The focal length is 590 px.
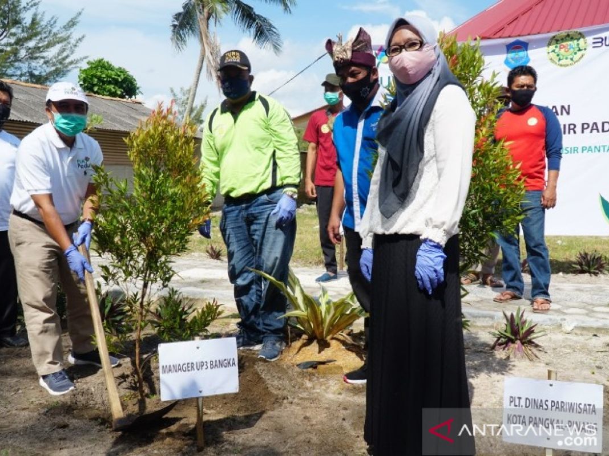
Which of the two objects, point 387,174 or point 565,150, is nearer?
point 387,174

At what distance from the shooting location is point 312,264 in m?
9.04

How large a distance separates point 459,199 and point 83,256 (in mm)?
2471

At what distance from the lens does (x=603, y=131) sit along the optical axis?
7287 millimetres

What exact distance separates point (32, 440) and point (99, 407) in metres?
0.54

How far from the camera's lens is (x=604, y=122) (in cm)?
726

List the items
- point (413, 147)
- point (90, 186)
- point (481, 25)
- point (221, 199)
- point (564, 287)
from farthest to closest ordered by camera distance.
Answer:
point (221, 199) → point (481, 25) → point (564, 287) → point (90, 186) → point (413, 147)

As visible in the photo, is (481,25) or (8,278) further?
(481,25)

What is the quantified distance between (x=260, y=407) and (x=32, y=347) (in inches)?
63.9

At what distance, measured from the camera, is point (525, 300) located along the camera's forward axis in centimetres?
619

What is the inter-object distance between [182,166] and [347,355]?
193 centimetres

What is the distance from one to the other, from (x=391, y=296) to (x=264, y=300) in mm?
1997

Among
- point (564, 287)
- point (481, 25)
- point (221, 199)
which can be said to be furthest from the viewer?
point (221, 199)

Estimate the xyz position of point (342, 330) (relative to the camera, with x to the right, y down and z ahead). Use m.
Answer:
(0.31, 0.83, 4.71)

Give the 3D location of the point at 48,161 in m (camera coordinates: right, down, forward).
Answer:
(-1.71, -0.45, 3.91)

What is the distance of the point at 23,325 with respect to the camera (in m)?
5.49

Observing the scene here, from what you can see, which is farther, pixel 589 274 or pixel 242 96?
pixel 589 274

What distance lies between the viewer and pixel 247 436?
328cm

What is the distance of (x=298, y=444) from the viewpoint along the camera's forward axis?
3.15 m

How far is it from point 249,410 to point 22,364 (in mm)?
2061

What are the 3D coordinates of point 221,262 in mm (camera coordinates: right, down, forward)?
(-1338, 554, 9424)

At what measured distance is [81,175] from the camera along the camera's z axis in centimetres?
414

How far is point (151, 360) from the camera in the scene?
4408 millimetres
